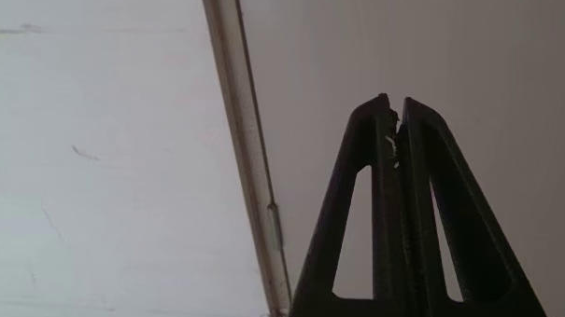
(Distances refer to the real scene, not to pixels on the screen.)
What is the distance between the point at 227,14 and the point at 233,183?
259 mm

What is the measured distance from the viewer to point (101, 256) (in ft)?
3.482

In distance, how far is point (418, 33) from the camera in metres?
0.718

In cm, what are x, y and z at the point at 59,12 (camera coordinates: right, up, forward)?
(-26.1, 17.4, 74.4)

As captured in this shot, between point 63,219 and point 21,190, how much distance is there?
3.08 inches

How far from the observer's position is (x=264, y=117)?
0.847m

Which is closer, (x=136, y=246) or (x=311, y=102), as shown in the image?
(x=311, y=102)

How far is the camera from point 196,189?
91.7 centimetres

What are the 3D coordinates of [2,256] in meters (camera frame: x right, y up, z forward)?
(-0.478, -0.168, 1.104)

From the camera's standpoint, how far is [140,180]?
36.24 inches

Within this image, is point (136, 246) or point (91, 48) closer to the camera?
point (91, 48)

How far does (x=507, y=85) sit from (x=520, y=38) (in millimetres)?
68

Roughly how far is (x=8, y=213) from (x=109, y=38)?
41.6 centimetres

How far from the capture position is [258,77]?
0.801 metres

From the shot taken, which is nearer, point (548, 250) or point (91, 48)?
point (91, 48)

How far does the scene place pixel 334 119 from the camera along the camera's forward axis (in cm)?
82.1

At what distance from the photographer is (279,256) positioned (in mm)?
1049

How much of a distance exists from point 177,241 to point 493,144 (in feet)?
1.694

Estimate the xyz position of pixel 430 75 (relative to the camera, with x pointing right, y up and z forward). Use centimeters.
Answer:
(18.7, 10.5, 75.4)

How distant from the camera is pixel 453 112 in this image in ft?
2.550

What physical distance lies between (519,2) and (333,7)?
8.42 inches
